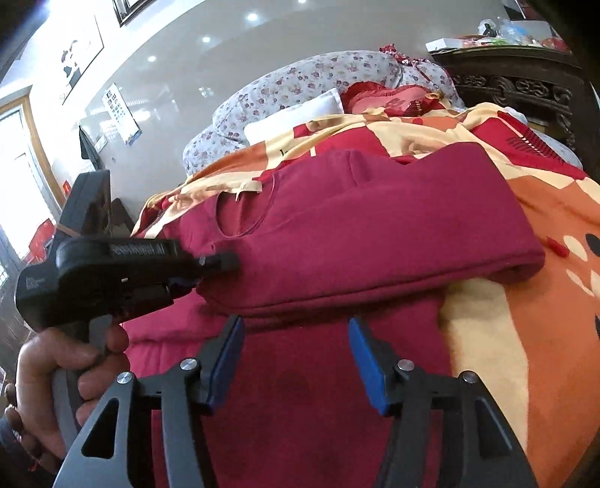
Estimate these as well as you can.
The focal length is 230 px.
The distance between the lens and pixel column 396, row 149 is 32.4 centimetres.
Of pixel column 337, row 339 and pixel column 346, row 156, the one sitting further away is pixel column 346, row 156.
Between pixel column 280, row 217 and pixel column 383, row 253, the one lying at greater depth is pixel column 280, row 217.
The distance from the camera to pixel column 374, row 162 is 21.2 centimetres.
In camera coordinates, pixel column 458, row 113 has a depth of 52.5 centimetres.
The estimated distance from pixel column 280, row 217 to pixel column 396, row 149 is 24.5 centimetres.
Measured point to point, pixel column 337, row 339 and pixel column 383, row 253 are 6.1 centimetres apart.
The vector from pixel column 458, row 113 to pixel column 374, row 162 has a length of 70.3 centimetres.
